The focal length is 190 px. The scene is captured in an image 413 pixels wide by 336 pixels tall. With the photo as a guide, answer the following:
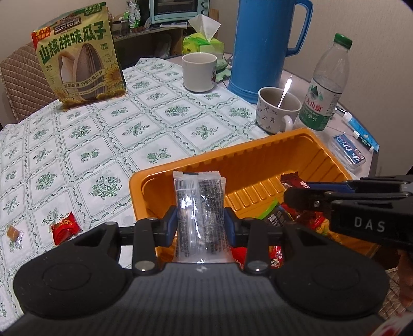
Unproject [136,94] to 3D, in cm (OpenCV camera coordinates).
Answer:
(-16.4, -17.5, 44.6)

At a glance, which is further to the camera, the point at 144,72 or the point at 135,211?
the point at 144,72

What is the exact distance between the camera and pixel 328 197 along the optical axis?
0.122m

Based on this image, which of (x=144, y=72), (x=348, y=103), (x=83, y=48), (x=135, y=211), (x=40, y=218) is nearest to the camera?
(x=135, y=211)

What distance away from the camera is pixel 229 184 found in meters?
0.257

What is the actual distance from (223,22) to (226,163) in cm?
126.9

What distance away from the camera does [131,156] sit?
0.309m

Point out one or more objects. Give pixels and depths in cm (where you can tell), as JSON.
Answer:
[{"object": "cloth", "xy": [103, 129], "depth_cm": 35.5}, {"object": "clear packet", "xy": [199, 207]}]

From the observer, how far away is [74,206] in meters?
0.240

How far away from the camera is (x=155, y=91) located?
452mm

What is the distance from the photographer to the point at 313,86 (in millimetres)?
280

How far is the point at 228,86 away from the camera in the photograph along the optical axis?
0.471m

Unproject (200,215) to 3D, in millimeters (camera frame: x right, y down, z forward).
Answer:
(0, 40, 144)

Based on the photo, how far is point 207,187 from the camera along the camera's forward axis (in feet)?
0.515

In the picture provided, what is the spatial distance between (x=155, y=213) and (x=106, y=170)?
0.138m

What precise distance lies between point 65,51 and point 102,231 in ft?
1.413

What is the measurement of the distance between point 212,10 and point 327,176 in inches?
53.30

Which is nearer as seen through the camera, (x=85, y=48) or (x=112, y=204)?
(x=112, y=204)
